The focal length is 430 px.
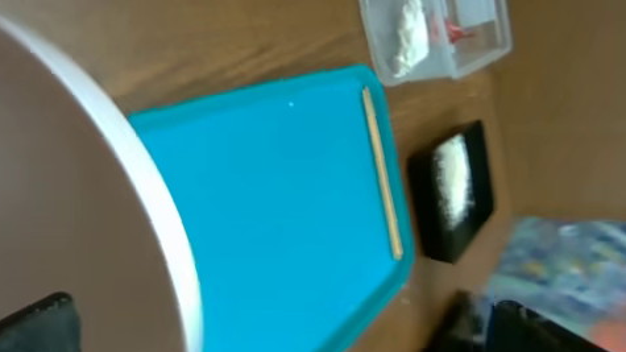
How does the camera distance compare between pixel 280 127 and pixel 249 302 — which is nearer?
pixel 249 302

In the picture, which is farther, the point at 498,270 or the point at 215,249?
the point at 498,270

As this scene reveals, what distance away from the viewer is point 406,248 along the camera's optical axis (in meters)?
0.622

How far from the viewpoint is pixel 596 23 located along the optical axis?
0.911m

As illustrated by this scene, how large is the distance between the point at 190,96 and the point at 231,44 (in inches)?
2.87

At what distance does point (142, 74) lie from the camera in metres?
0.321

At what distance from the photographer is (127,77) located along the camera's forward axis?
0.311 m

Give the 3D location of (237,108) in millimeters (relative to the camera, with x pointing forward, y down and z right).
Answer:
(395, -63, -70)

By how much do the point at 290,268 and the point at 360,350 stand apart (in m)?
0.178

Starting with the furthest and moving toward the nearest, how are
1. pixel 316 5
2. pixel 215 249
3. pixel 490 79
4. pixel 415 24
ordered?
pixel 490 79
pixel 415 24
pixel 316 5
pixel 215 249

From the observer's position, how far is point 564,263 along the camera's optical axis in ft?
3.615

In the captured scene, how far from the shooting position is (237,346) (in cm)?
38.3

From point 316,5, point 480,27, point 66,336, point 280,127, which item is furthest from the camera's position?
point 480,27

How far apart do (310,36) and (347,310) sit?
1.068 ft

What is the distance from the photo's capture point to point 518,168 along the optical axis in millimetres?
1088

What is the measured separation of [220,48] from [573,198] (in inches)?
38.63

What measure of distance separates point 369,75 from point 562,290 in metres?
0.889

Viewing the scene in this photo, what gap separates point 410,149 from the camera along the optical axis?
0.675 metres

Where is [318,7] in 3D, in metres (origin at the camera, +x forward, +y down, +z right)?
(0.503, -0.200, 0.006)

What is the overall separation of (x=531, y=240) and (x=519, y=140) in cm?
26.6

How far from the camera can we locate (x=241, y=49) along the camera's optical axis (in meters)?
0.404

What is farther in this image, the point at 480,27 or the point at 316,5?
the point at 480,27

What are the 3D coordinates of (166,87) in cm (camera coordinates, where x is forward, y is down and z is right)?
(33.7, -7.1, -11.8)
